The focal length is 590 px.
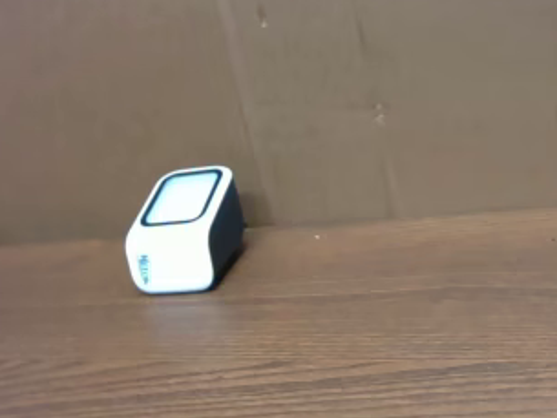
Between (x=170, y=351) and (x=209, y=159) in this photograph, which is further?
(x=209, y=159)

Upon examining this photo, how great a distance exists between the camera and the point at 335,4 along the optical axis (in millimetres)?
581

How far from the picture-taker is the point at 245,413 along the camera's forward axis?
397 millimetres

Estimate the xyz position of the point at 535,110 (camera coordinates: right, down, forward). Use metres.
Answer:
(0.246, -0.095, 0.544)

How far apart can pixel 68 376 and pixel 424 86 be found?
413 millimetres

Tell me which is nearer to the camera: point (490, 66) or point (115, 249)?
point (490, 66)

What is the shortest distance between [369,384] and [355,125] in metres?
0.31

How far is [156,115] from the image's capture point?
28.01 inches

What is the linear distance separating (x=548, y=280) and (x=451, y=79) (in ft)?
0.72

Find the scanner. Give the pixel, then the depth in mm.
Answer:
[183, 229], 577 mm

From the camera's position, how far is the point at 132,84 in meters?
0.71

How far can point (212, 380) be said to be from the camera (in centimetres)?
44.2

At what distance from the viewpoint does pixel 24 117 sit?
790 millimetres

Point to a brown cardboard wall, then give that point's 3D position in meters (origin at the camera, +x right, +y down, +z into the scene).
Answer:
[517, 53], at (0.221, -0.144, 0.531)

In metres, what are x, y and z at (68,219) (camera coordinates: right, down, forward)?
(-0.274, 0.016, 0.836)

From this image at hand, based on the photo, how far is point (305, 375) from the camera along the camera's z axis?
419 mm

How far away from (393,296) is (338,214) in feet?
0.65

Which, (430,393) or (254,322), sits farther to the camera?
(254,322)

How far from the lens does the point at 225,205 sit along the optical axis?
610 millimetres
